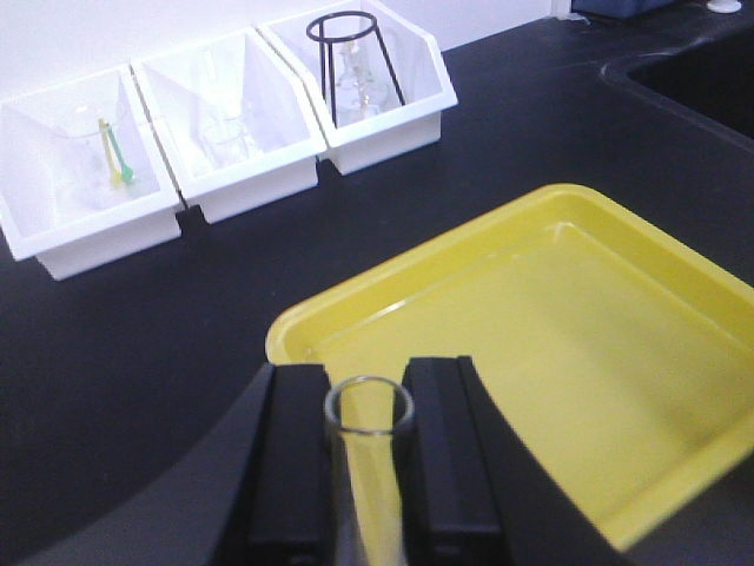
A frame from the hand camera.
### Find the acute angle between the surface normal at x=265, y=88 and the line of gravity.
~80 deg.

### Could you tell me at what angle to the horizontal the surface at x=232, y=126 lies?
~14 deg.

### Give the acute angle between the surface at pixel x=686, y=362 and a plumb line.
~88 deg.

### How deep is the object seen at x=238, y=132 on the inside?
~10.3 centimetres.

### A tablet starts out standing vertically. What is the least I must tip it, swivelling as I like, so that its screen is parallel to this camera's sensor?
~45 deg.

